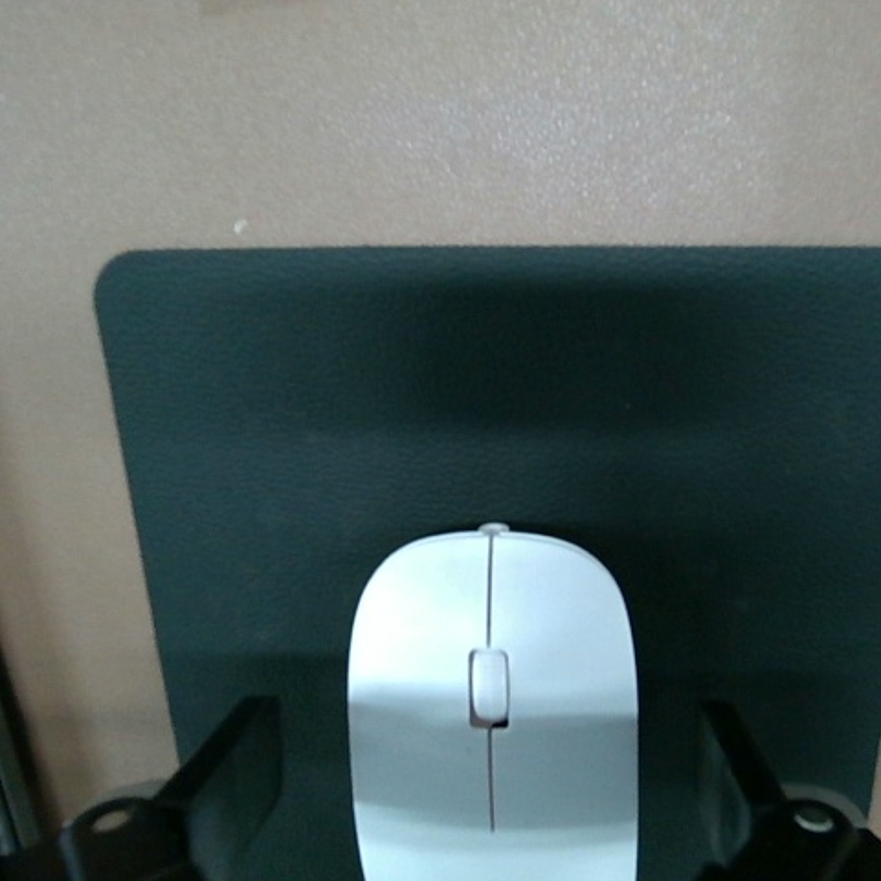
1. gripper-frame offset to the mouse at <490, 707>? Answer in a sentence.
In the tool frame, the mouse at <490, 707> is offset from the fingertips by 2 mm right, 15 mm up and 26 mm back.
